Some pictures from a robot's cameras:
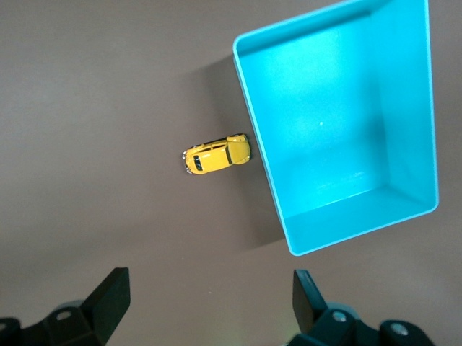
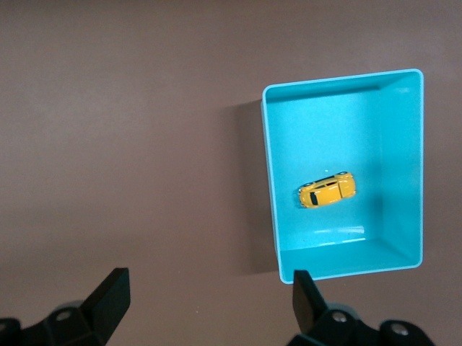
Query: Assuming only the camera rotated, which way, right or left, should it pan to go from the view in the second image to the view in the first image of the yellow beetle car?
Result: right
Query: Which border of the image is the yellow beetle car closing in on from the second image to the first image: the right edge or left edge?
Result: left edge
